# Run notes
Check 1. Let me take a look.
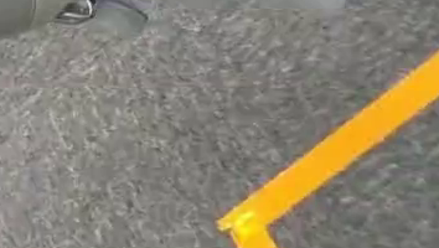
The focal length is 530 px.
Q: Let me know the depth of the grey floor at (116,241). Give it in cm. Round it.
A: 73
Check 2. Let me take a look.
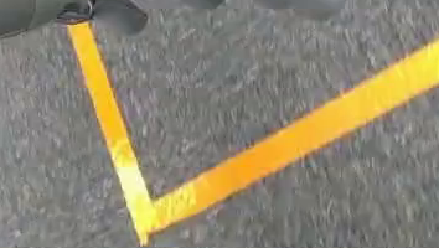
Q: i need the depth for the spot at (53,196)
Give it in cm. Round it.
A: 84
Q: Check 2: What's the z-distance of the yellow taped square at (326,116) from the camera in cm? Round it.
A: 63
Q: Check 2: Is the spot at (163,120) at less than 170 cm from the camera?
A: yes
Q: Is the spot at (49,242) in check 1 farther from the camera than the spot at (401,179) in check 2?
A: yes
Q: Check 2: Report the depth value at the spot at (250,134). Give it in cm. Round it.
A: 68
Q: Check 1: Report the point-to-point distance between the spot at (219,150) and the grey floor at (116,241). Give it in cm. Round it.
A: 19
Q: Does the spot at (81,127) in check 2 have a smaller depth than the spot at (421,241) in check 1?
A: no
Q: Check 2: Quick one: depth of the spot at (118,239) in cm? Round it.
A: 76
